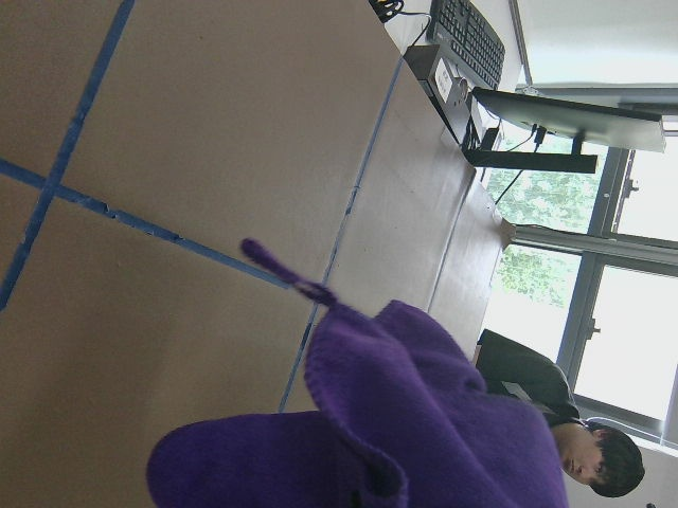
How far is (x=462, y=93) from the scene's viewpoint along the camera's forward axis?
1086mm

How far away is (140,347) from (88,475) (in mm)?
125

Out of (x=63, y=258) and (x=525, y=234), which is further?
(x=525, y=234)

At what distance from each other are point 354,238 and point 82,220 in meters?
0.424

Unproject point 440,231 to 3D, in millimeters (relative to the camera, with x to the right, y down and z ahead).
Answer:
(210, -53, 1027)

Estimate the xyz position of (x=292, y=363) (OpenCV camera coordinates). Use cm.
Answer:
(-6.5, 14.9, 68.9)

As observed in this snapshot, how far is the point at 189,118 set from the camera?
47.4 centimetres

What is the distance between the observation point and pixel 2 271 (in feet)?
1.202

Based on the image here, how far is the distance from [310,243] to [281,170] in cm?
11.9

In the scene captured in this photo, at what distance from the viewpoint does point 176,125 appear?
464mm

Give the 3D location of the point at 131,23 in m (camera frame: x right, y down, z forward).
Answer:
(-0.173, -0.195, 0.410)

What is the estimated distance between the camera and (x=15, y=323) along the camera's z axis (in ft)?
1.249

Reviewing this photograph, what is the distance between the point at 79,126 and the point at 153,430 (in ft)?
1.011

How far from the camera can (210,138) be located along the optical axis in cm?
49.9

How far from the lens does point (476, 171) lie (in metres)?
1.134

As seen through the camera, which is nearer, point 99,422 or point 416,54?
point 99,422

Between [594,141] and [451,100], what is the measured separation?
0.321m

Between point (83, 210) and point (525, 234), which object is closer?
point (83, 210)

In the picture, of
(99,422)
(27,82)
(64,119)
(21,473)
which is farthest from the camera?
(99,422)

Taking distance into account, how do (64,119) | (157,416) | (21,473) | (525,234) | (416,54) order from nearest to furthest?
1. (64,119)
2. (21,473)
3. (157,416)
4. (416,54)
5. (525,234)

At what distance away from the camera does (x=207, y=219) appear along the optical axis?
0.517 m

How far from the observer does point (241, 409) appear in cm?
61.8

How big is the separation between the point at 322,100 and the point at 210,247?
24.8 centimetres
